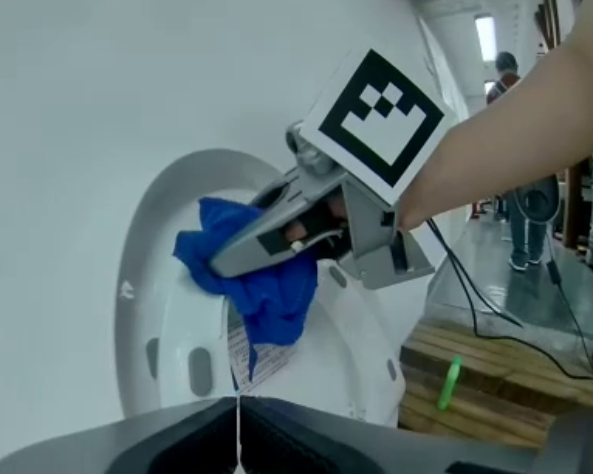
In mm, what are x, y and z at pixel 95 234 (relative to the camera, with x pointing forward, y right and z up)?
(192, -209, 11)

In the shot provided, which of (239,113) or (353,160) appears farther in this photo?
(239,113)

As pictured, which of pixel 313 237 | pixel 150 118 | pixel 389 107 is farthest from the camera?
pixel 150 118

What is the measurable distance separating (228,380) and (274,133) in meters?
0.413

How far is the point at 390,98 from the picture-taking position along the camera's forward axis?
4.32 inches

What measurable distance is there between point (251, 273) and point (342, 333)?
0.221m

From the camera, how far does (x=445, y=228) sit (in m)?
1.800

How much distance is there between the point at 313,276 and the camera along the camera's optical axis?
200 mm

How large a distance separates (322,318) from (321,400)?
0.149 metres

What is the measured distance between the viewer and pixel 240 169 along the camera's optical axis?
0.937 ft

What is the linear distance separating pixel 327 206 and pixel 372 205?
2.8cm

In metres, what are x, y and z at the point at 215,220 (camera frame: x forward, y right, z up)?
(0.182, -0.064, 0.014)

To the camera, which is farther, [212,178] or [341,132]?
[212,178]

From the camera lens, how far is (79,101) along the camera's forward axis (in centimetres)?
19.5

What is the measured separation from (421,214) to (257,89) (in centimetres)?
40.9

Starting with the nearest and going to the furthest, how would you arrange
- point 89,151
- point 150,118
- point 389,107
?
point 389,107 < point 89,151 < point 150,118

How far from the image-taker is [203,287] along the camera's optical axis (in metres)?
0.187

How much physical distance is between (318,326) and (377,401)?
0.159 metres

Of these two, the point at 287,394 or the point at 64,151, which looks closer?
the point at 64,151

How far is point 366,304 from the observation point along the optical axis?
14.83 inches

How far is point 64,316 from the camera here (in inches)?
5.70

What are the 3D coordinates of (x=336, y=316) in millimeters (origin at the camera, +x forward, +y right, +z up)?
(330, 61, -113)

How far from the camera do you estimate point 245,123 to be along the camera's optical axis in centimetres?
38.7
